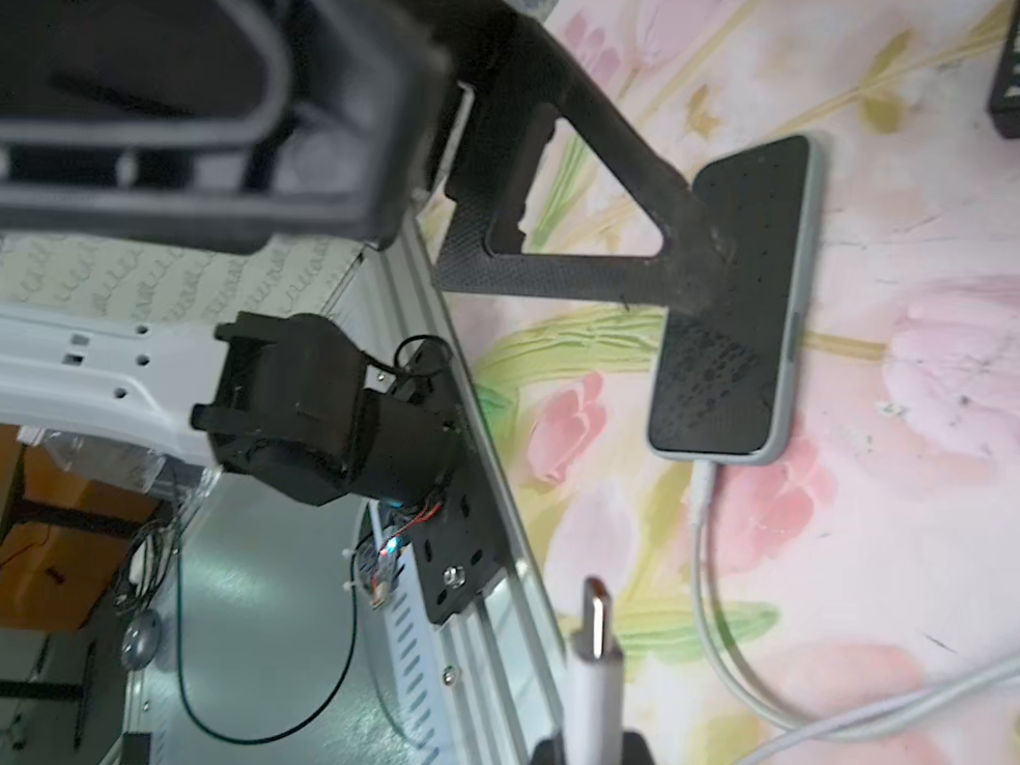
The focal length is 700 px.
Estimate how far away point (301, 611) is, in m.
0.55
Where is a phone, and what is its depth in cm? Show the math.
Position in the image: (727, 369)
Opposite edges: (714, 460), (757, 148)
Size in pixels = √((757 − 714)² + (460 − 148)²) = 315 px
Actual size ≈ 14.9 cm
Distance = focal length × actual size ÷ size in pixels = 700 × 14.9 ÷ 315 = 33.1 cm
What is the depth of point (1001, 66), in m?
0.26
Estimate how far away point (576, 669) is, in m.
0.08
